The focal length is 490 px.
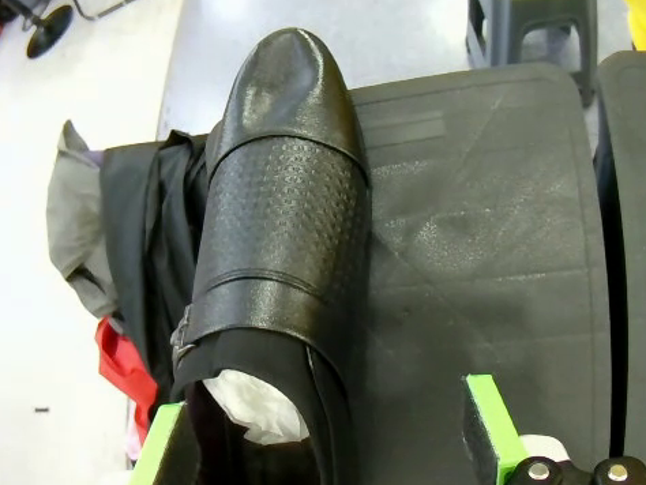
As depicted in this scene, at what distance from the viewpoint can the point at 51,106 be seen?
2.066m

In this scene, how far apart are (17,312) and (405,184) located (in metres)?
1.967

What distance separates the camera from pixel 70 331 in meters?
1.602

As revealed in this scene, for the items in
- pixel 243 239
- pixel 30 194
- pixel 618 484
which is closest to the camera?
pixel 618 484

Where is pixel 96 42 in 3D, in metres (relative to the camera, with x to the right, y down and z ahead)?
(-1.102, -0.983, 2.113)

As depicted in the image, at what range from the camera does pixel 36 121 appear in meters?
2.071

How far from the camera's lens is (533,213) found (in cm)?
23.4

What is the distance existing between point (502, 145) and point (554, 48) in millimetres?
1252

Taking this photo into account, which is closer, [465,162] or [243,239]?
[243,239]

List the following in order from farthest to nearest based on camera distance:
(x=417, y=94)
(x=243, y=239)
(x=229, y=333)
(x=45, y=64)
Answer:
1. (x=45, y=64)
2. (x=417, y=94)
3. (x=243, y=239)
4. (x=229, y=333)

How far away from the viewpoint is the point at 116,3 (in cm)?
217.5

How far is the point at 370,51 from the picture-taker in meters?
1.634

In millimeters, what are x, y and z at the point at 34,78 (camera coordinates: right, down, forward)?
(-1518, -881, 2215)

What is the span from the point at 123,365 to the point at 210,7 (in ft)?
5.728

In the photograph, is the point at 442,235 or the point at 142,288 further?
the point at 142,288

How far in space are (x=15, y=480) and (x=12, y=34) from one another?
8.442 feet

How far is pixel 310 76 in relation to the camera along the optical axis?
0.778ft

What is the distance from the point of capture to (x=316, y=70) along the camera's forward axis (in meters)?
0.239

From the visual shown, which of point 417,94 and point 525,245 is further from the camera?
point 417,94

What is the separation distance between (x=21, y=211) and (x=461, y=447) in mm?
2181

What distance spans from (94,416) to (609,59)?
168.2 centimetres

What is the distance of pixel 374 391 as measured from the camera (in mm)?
256

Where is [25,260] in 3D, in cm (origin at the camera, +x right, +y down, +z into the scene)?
(-123.1, 6.7, 179.5)
